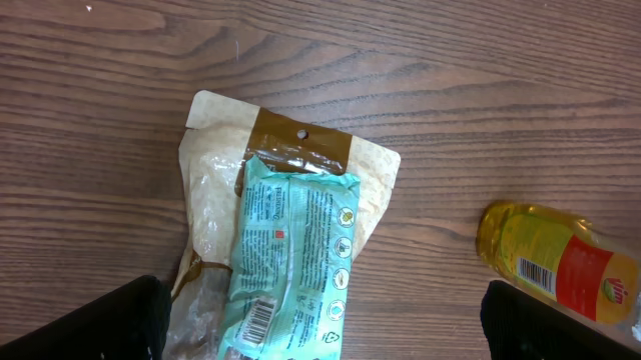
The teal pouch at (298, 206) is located 11 cm from the end effector's fingertips.
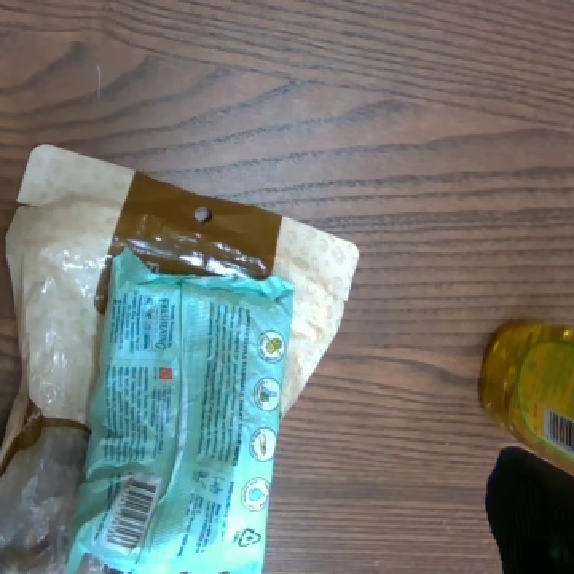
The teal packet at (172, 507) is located 12 cm from the end effector's fingertips.
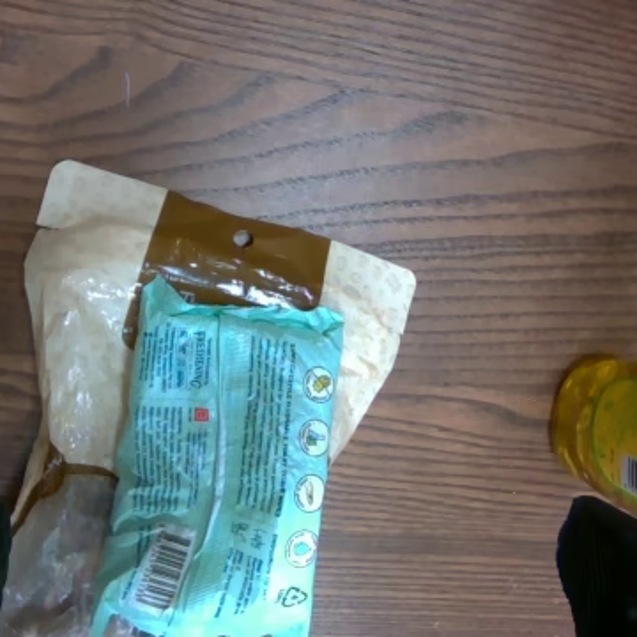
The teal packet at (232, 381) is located 11 cm from the end effector's fingertips.
